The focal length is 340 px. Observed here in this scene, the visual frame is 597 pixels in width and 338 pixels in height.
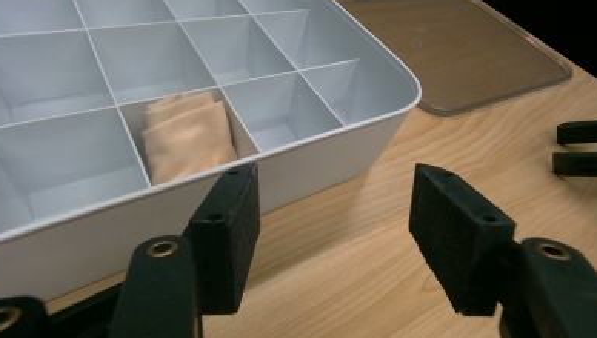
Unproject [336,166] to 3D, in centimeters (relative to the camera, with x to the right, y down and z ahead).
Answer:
(2.5, -0.2, 22.4)

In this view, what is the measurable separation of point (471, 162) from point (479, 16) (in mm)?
355

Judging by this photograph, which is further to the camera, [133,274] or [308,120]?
[308,120]

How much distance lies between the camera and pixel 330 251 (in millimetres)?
225

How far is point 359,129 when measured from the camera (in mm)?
193

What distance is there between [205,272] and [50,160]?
0.175 m

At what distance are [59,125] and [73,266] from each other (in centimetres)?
7.8

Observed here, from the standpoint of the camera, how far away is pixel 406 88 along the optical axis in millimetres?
235

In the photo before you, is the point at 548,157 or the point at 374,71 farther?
the point at 548,157

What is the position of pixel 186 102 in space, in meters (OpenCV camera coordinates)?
(-0.066, -0.040, 0.199)

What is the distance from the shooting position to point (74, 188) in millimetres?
213

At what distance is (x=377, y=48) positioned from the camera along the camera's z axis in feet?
0.833

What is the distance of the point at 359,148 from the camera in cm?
21.8

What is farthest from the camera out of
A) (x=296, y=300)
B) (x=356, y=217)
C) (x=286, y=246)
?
(x=356, y=217)

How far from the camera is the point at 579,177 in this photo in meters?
0.329

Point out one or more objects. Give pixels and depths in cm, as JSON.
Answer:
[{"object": "tray wall", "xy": [348, 131], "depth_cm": 18.8}, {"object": "cloth", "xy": [186, 137], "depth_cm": 19.8}]

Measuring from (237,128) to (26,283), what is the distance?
12.7 centimetres

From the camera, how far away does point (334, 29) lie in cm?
28.8
